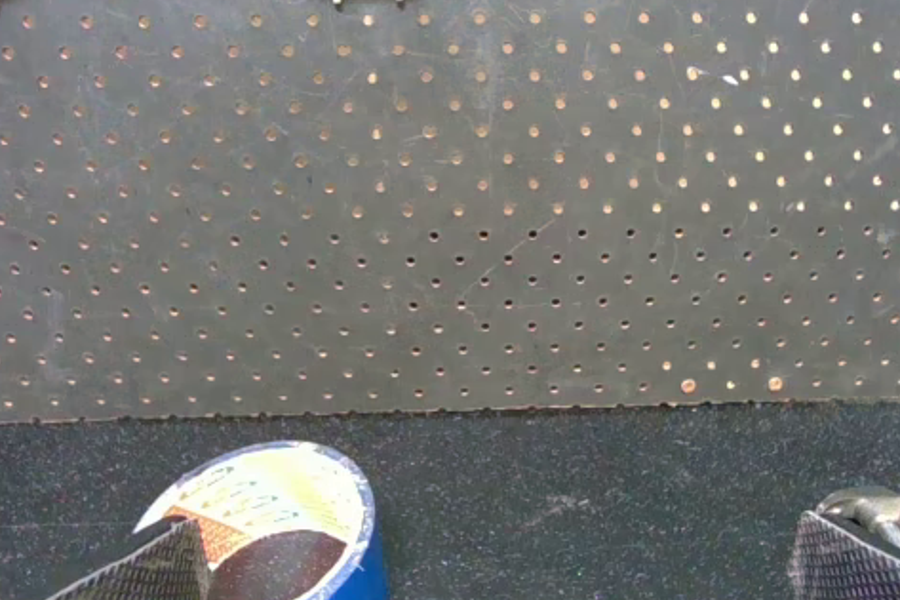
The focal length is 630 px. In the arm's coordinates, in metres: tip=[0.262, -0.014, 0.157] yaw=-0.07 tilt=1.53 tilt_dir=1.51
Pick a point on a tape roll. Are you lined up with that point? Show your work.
Tape roll: at (267, 538)
Going straight down, the gripper lands: below the image
Offset right in the image ≈ -0.110 m
Offset up in the image ≈ 0.127 m
Image right, in the arm's axes = (cos(yaw), sin(yaw)) = (cos(-0.07), sin(-0.07)) = (0.998, -0.070)
Image up, in the arm's axes = (-sin(yaw), cos(yaw)) = (0.070, 0.998)
Move = offset right · image right + offset up · image up = -0.110 · (0.998, -0.070) + 0.127 · (0.070, 0.998) = (-0.101, 0.134) m
Goal = tip + move = (0.262, -0.014) + (-0.101, 0.134) = (0.161, 0.120) m
Length of the move = √((-0.101)² + 0.134²) = 0.168 m
Lined up (within 0.02 m)? 0.168 ≥ 0.02, so no
